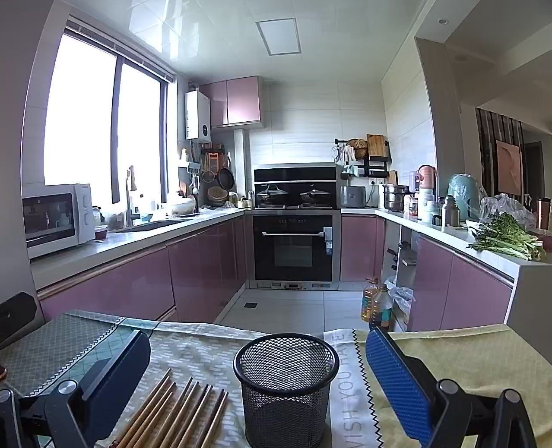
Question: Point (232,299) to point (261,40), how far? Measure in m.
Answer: 2.313 m

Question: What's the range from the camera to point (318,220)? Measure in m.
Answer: 2.465 m

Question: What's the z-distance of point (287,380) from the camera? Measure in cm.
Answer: 22.2 cm

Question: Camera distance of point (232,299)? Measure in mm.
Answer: 2227 mm

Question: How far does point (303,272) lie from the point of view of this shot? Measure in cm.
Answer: 255.6 cm

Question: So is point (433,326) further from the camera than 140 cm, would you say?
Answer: no

